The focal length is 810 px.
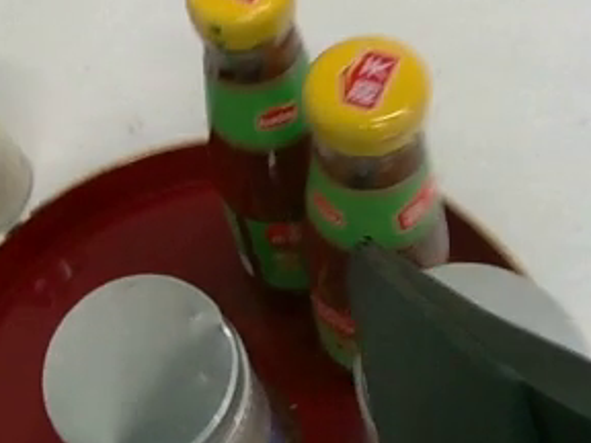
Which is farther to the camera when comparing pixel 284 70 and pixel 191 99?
pixel 191 99

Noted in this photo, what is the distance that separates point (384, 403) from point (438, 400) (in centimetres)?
2.6

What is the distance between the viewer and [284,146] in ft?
0.93

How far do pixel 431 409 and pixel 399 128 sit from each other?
11.9 cm

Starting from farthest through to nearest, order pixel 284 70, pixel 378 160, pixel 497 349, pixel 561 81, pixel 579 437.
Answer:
pixel 561 81 → pixel 284 70 → pixel 378 160 → pixel 497 349 → pixel 579 437

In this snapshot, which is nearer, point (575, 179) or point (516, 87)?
point (575, 179)

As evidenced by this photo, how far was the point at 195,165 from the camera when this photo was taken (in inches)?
16.57

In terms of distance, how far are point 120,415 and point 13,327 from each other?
0.670ft

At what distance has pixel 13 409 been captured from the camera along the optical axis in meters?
0.38

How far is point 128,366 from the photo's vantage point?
0.23 m

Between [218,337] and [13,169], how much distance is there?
239 millimetres

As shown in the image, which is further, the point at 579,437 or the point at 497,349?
the point at 497,349

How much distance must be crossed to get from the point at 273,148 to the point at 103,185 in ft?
0.53

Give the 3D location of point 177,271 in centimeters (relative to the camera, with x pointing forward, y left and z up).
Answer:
(40.8, 6.0, -2.5)

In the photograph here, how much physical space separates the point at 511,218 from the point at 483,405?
33.2cm

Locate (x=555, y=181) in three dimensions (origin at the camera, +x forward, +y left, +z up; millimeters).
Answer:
(417, -125, 20)

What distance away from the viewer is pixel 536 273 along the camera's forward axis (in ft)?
1.30

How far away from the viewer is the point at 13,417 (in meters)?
0.38

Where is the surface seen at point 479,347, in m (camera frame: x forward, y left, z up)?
(0.098, -0.021, -0.014)

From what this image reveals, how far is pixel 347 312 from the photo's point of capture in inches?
11.79

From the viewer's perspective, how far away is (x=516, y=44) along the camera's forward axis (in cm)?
45.8

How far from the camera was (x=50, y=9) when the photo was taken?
0.51 meters

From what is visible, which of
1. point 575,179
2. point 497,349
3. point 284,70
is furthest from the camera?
point 575,179
